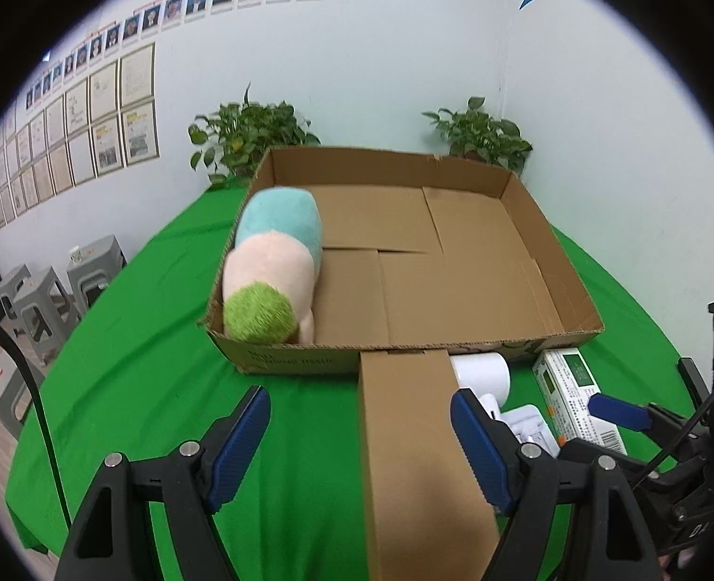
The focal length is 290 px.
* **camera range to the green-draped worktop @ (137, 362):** 280 mm
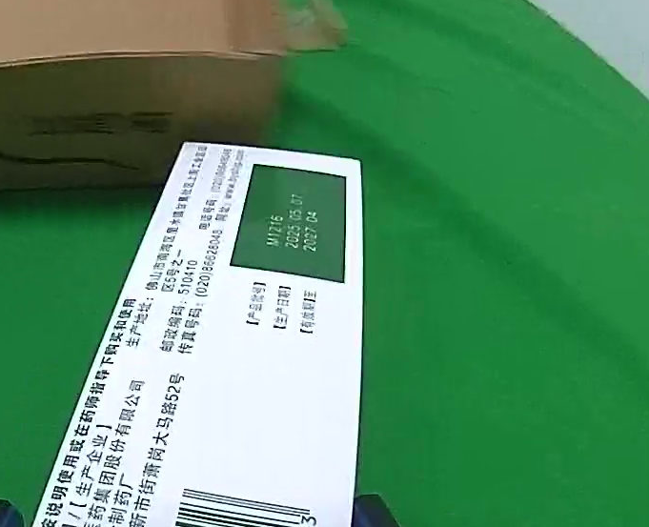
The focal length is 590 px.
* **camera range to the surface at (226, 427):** 110 mm
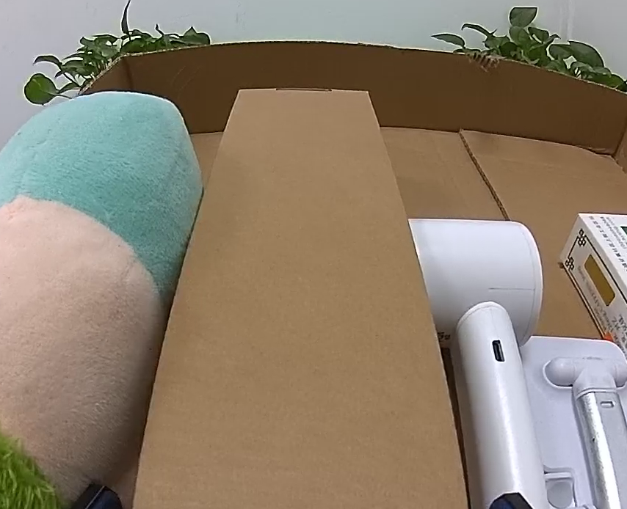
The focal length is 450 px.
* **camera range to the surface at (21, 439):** 76 mm
